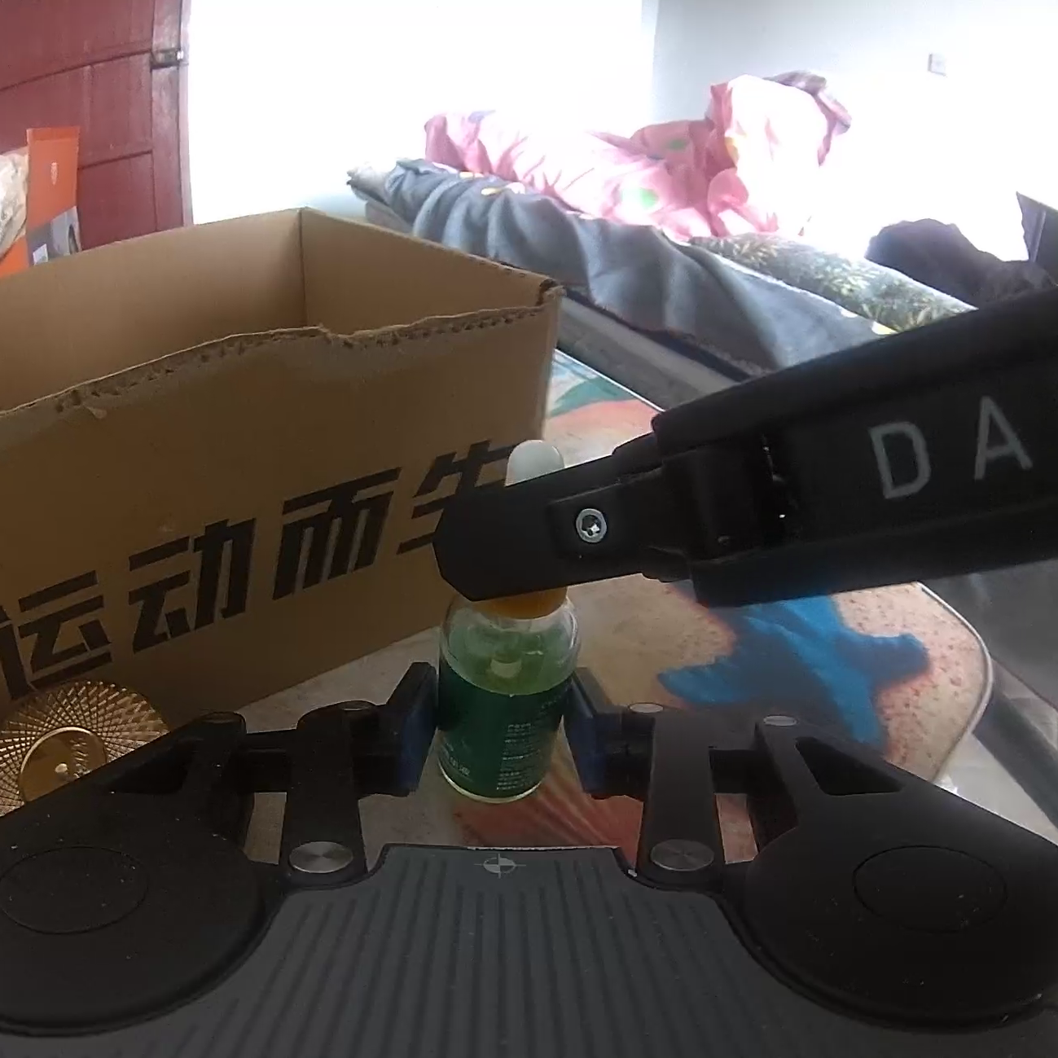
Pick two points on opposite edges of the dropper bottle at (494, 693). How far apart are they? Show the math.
Real span ≈ 2.6 cm
Edges: (439, 690), (565, 697)
Span in the image = √((565 - 439)² + (697 - 690)²) = 126 px
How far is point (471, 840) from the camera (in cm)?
14.9
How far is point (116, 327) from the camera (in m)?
0.259
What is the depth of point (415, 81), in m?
1.618
